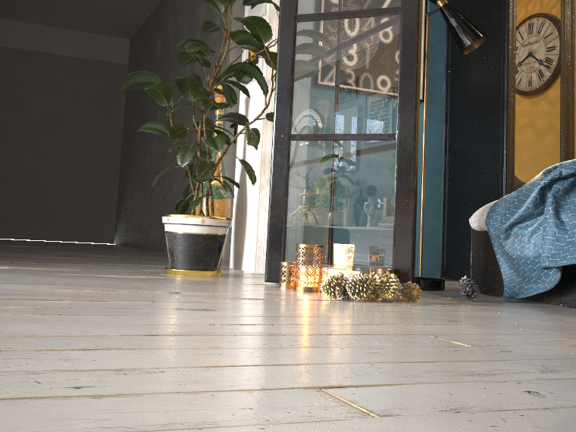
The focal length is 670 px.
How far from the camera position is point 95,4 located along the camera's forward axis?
8168mm

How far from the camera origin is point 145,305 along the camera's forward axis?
1.88 metres

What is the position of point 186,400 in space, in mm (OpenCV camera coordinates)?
(-126, 226, 842)

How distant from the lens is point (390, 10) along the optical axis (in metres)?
2.87

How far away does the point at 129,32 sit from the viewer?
9259mm

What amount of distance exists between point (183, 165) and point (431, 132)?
6.52ft

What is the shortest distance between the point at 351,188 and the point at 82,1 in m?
6.40

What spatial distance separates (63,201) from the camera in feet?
30.4

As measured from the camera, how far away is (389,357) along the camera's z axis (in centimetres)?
125

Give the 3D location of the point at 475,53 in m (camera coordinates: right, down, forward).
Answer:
(1.21, -1.05, 4.32)

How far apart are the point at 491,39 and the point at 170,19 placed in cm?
426

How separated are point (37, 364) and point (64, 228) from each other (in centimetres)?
870

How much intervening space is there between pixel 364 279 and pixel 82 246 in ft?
18.2

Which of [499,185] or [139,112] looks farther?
[139,112]

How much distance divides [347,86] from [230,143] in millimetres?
750

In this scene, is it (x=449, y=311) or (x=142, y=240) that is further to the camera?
(x=142, y=240)

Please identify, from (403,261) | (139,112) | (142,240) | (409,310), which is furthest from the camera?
(139,112)

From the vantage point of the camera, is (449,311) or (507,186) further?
(507,186)

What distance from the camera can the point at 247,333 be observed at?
1.46 meters

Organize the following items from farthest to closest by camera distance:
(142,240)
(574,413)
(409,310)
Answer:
(142,240) > (409,310) > (574,413)

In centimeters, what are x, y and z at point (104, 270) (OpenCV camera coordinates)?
(-90, 27, 330)

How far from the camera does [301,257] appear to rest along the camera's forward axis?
8.79 feet

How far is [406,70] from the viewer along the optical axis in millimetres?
2828
